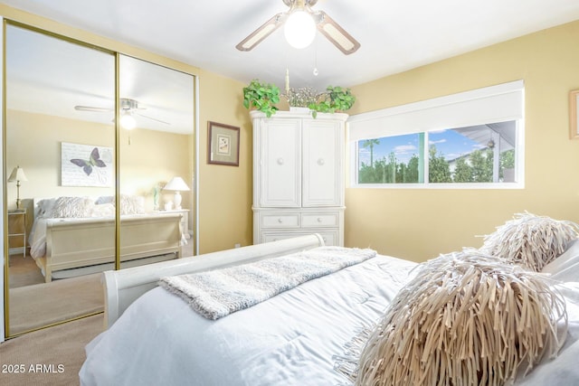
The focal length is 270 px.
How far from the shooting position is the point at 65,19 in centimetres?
213

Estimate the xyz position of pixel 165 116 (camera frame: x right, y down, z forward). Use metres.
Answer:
(-1.28, -0.79, 2.78)

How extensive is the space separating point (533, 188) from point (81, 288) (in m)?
3.94

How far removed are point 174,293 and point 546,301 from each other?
113 centimetres

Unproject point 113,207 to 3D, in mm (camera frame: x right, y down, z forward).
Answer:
(-1600, 132, 2453)

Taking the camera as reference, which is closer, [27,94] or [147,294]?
[147,294]

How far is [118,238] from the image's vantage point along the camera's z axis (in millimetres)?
2477

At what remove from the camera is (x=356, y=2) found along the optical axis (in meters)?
1.88

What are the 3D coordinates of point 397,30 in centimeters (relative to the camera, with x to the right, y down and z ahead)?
(89, -135, 223)

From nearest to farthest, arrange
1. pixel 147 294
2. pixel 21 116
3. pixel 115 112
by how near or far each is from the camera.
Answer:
1. pixel 147 294
2. pixel 21 116
3. pixel 115 112

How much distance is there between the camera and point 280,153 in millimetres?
3168

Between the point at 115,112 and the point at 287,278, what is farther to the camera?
the point at 115,112

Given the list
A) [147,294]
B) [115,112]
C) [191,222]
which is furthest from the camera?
[191,222]

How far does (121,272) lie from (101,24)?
2135mm

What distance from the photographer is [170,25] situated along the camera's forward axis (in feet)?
7.26

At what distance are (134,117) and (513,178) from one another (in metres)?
3.54

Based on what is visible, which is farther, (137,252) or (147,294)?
(137,252)

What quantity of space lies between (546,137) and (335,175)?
1.88 metres

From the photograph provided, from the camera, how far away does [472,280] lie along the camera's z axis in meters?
0.52

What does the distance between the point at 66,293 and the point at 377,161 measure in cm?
340

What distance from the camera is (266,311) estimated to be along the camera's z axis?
0.97 meters

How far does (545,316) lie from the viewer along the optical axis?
455mm

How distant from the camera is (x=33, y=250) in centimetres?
210
